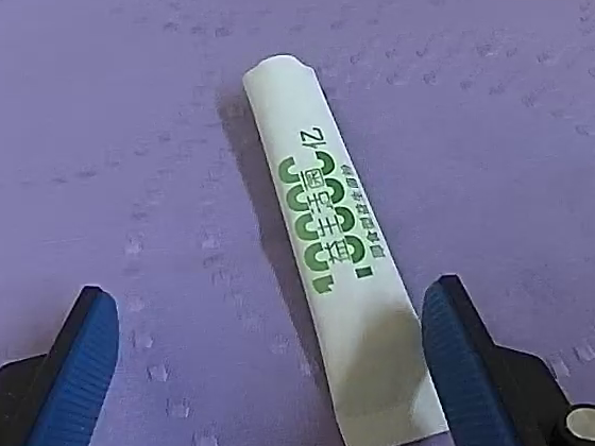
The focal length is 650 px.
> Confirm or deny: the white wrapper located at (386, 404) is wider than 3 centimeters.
No
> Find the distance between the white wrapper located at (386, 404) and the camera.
Roughly 4.5 inches
